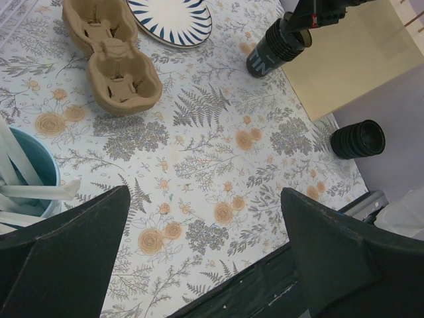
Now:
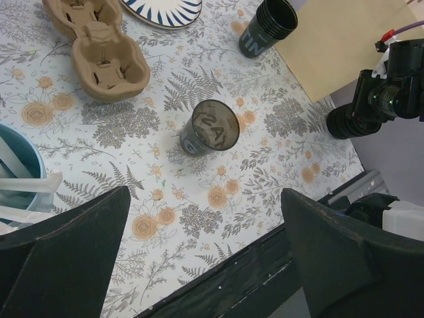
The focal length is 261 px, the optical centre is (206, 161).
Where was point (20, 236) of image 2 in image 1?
on the gripper
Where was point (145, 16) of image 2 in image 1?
[158, 35]
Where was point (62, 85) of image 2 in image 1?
[76, 97]
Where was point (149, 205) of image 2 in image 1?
[156, 218]
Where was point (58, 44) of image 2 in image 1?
[74, 58]
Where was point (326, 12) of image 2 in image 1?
[332, 37]
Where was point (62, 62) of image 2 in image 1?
[77, 75]
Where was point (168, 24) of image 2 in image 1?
[179, 43]
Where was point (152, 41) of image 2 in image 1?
[164, 58]
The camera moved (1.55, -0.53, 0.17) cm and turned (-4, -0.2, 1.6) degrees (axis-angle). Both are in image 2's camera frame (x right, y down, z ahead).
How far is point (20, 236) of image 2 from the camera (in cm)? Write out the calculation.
In image 1: it moves with the camera, so can't triangulate
Estimated depth: about 7.6 cm
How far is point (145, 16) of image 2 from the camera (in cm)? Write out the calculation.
In image 1: (158, 35)
Lens distortion: small
With the camera's turn undone = (158, 35) rotated by (4, 0.2, -1.6) degrees = (153, 13)
Shift in x = 153 - 145 = 8 px, too small to triangulate
Estimated depth: about 51.6 cm
